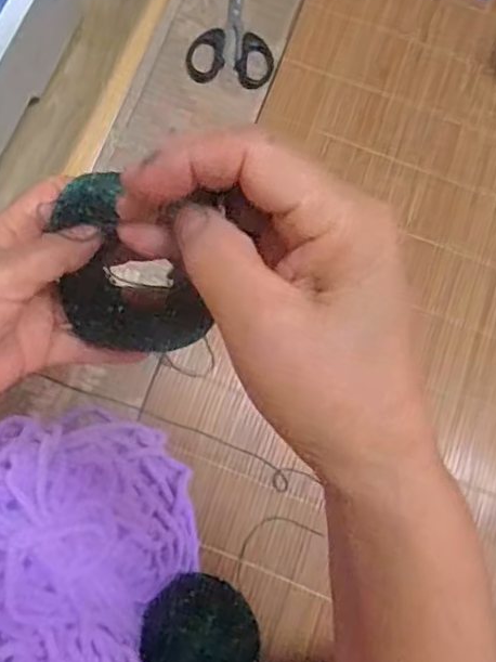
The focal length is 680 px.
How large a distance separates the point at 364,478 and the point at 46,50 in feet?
3.591

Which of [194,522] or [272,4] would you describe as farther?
[272,4]

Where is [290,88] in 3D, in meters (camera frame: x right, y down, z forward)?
(0.037, -0.219, 0.602)

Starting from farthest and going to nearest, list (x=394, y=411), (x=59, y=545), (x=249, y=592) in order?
(x=249, y=592), (x=59, y=545), (x=394, y=411)

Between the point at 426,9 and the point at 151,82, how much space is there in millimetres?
270

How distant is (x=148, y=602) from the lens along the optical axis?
0.477 m

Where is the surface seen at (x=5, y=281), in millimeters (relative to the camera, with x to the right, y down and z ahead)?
(-106, -22, 284)

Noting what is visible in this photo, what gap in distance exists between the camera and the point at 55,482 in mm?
444

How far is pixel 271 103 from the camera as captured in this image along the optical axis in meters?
0.601

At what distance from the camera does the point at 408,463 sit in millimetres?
211

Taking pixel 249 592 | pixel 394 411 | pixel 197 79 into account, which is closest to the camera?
pixel 394 411

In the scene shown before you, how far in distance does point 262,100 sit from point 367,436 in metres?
0.461

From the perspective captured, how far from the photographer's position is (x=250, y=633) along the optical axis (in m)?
0.473

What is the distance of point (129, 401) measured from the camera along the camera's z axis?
0.537 metres

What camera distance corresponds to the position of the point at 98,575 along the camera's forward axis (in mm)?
437

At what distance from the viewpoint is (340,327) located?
0.666 ft

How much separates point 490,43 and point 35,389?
51.9 cm

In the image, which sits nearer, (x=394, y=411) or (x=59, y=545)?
(x=394, y=411)

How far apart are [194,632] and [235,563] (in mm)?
63

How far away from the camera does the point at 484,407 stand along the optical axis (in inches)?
22.74

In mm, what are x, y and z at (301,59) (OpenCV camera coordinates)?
(48, -248, 609)

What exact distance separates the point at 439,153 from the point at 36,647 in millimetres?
500
